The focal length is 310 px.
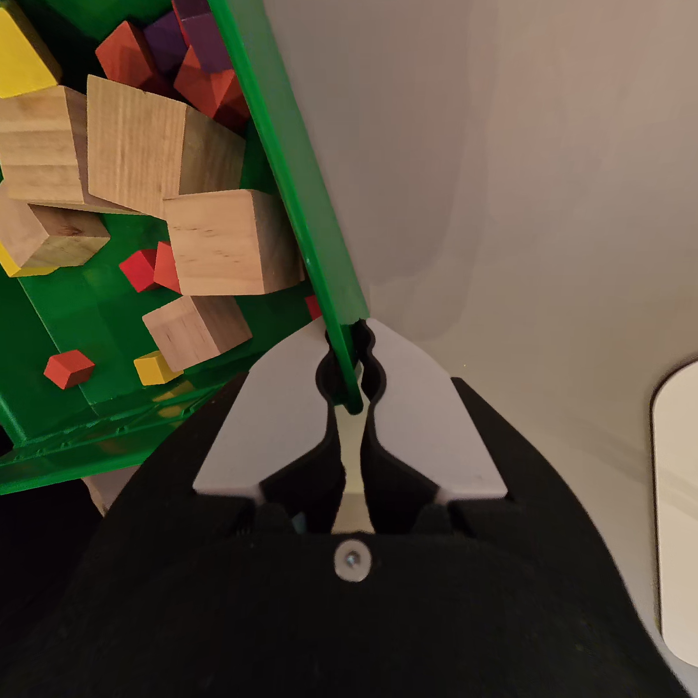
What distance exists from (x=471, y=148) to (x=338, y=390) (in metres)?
0.144

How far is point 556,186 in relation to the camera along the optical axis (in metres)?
0.157

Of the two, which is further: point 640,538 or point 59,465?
point 640,538

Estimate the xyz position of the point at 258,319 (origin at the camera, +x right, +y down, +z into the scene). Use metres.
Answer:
(-0.060, -0.020, 0.206)

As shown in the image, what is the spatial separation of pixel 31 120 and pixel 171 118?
8.0cm

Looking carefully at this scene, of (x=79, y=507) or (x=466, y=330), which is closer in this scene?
(x=466, y=330)

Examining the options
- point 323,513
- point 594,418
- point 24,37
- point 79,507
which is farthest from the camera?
point 79,507

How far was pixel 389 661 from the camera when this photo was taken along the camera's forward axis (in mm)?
40

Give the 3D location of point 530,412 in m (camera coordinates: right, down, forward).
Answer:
(0.113, 0.039, 0.194)

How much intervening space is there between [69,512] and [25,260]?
11.69 inches

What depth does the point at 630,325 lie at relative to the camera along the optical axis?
0.549 feet

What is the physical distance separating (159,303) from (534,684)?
247 mm

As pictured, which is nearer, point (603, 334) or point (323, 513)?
point (603, 334)

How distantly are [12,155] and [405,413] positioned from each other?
23.2cm

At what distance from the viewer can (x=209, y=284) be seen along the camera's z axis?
13.1 centimetres

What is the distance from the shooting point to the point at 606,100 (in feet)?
0.467

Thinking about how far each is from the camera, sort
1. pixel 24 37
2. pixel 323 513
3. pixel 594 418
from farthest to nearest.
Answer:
pixel 323 513
pixel 594 418
pixel 24 37

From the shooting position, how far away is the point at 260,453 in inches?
2.78

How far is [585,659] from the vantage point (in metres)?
0.041

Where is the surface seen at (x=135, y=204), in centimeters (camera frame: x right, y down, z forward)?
(-10.3, -7.0, 15.1)

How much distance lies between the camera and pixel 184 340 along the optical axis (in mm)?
185

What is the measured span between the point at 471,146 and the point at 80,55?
205 mm

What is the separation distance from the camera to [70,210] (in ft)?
0.636
